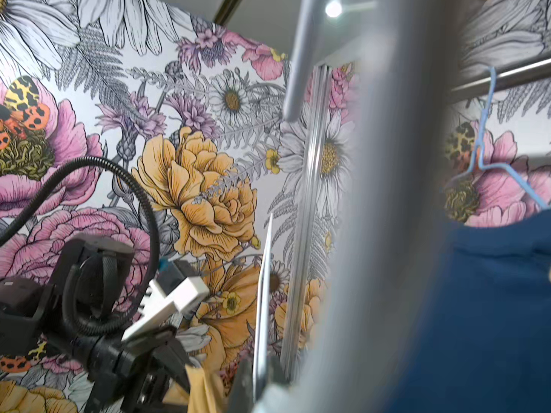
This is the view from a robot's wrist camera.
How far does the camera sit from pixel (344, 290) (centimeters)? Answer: 6 cm.
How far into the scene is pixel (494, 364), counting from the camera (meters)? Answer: 0.19 m.
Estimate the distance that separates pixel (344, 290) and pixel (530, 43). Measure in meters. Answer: 0.59 m.
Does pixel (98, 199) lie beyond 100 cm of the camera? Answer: Nope.
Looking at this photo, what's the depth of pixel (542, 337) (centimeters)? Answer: 16 cm.
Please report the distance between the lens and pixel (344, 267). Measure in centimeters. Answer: 6 cm.
